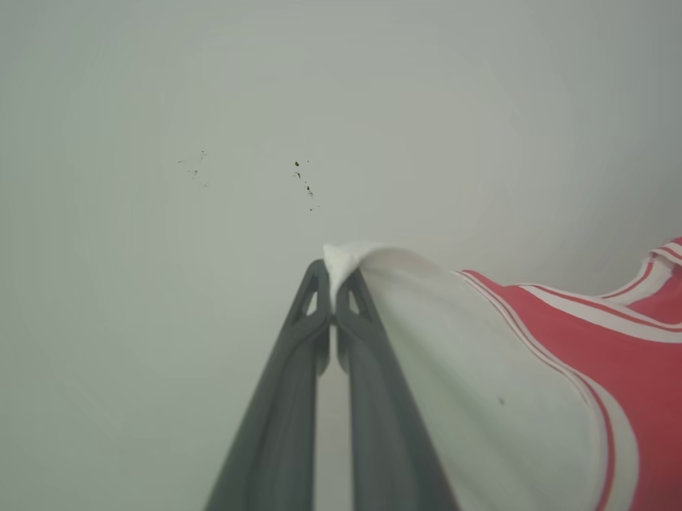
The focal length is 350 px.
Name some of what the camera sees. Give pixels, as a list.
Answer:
- pale wall [177, 143]

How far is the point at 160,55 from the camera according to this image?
1.309ft

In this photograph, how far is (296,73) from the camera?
44.0 centimetres

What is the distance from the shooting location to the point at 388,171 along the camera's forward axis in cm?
49.9

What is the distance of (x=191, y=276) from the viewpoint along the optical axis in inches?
17.80

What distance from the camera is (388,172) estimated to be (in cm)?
49.8

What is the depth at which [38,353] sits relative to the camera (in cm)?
41.5
